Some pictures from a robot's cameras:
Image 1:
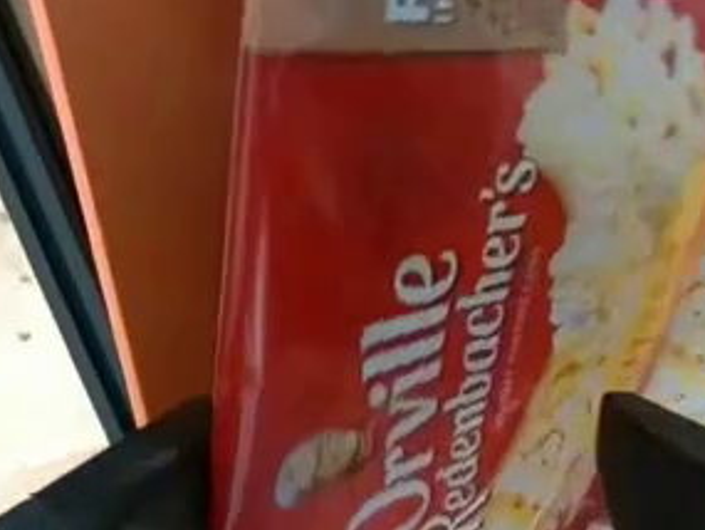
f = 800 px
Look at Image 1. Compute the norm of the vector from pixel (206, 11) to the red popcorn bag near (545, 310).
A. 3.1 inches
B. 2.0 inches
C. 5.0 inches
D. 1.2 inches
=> C.
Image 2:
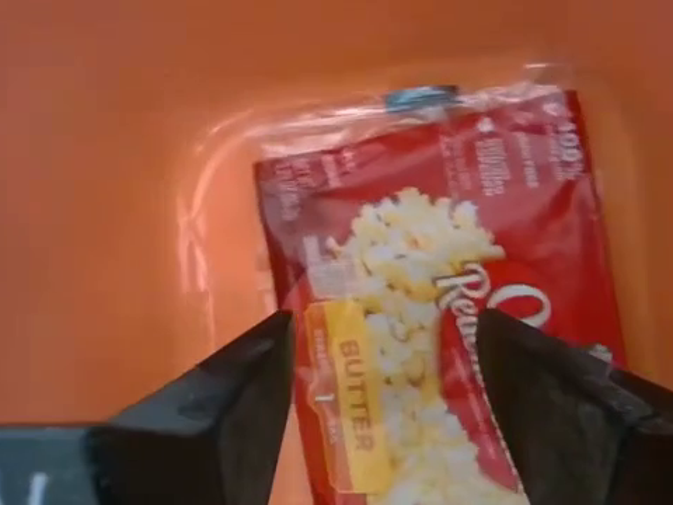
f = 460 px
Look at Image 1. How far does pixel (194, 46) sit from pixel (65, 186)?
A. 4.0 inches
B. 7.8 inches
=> A.
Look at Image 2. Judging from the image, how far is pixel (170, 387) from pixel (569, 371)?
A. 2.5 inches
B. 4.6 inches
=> A.
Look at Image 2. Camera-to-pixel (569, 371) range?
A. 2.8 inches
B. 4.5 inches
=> A.
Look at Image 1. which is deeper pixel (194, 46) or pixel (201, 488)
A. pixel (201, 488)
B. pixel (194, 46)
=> B.
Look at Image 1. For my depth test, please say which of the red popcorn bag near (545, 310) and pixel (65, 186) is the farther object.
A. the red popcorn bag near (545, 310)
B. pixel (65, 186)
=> B.
